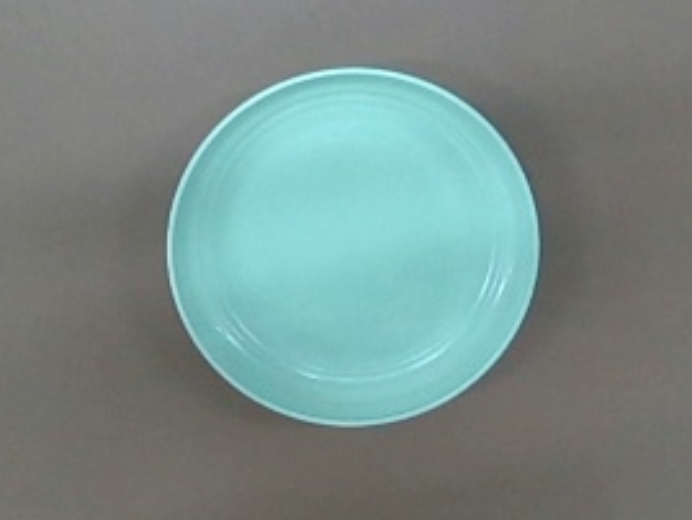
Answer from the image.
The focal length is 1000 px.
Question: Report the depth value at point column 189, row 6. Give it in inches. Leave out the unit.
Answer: 20.3

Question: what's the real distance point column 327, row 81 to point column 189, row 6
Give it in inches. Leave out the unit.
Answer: 3.3

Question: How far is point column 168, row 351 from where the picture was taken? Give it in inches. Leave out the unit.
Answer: 22.4

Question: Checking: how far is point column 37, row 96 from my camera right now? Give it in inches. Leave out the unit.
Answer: 20.7

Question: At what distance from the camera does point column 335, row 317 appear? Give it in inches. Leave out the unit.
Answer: 22.1

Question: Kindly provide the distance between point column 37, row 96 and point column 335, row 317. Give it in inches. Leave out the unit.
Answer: 7.9

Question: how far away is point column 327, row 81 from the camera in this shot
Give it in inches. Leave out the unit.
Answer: 20.2

